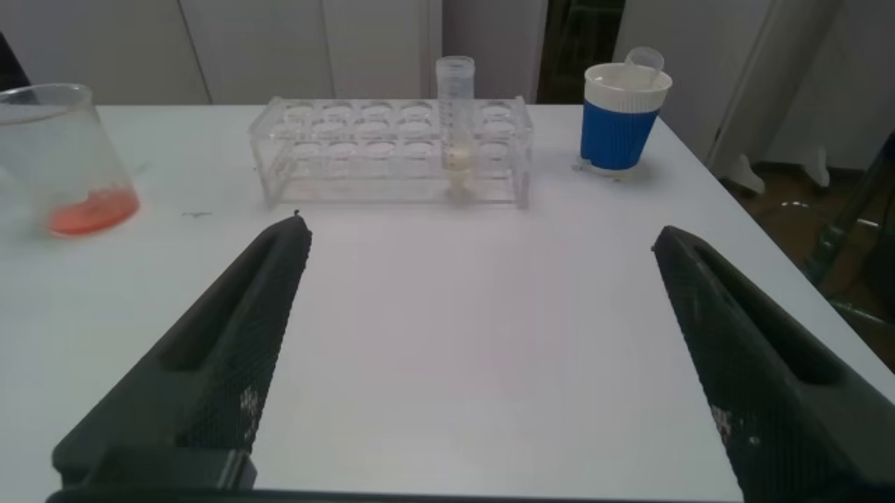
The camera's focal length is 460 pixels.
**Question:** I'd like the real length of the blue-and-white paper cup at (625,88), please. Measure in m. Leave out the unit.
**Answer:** 0.103

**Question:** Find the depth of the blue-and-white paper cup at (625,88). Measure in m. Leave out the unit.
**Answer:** 0.433

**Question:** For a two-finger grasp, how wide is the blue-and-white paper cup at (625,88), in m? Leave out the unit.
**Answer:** 0.063

